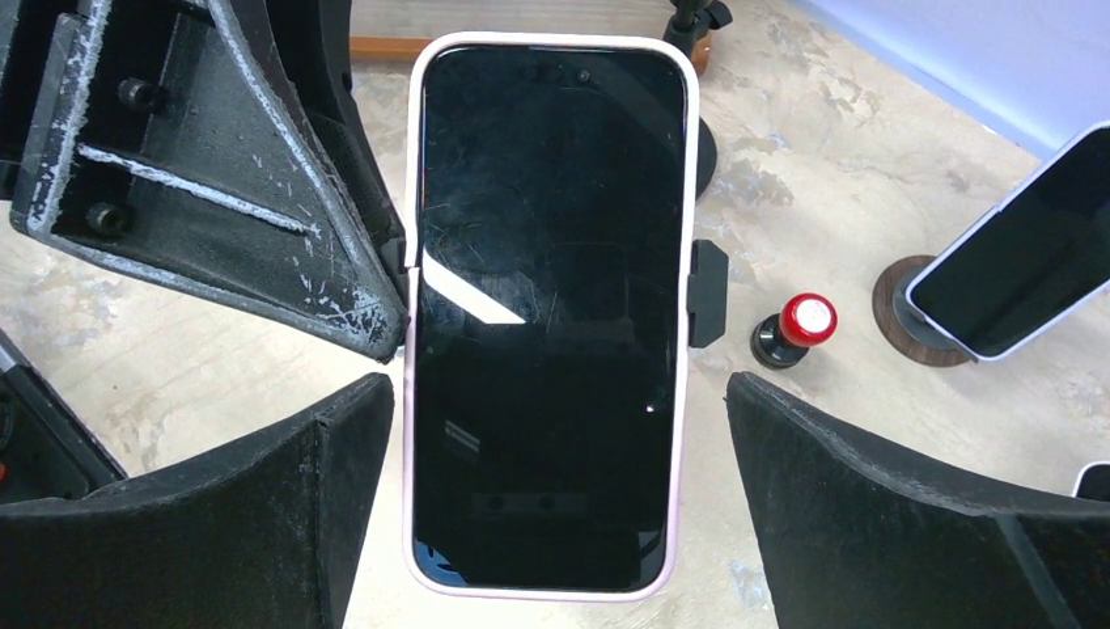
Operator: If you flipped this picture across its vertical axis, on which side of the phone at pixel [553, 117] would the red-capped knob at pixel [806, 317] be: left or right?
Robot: Left
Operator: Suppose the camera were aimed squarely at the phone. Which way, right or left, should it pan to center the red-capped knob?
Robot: Right
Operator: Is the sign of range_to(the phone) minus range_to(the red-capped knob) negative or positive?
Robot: Negative
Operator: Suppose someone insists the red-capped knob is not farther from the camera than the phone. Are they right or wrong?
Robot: Wrong
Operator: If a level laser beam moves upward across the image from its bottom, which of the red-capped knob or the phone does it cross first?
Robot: The red-capped knob
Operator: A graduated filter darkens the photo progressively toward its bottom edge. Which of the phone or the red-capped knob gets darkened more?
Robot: The red-capped knob
